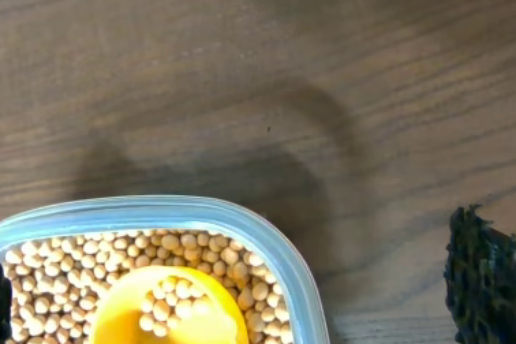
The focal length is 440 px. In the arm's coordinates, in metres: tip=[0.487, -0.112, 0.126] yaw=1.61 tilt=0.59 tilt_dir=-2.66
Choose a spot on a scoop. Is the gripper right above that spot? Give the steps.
Scoop: at (167, 317)
Spot straight below the gripper: (261, 231)
Offset right in the picture ~ -0.046 m
Offset up in the picture ~ -0.042 m
Picture right, in the arm's axes = (cos(yaw), sin(yaw)) = (cos(1.61), sin(1.61)) = (-0.039, 0.999)
Picture up, in the arm's axes = (-sin(yaw), cos(yaw)) = (-0.999, -0.039)
Move = offset right * picture right + offset up * picture up = -0.046 * (-0.039, 0.999) + (-0.042) * (-0.999, -0.039) = (0.044, -0.044) m
Target = tip + move = (0.487, -0.112) + (0.044, -0.044) = (0.531, -0.156) m
Length of the move = sqrt(0.044**2 + (-0.044)**2) = 0.062 m
Lined up (within 0.02 m)? 0.062 >= 0.02, so no
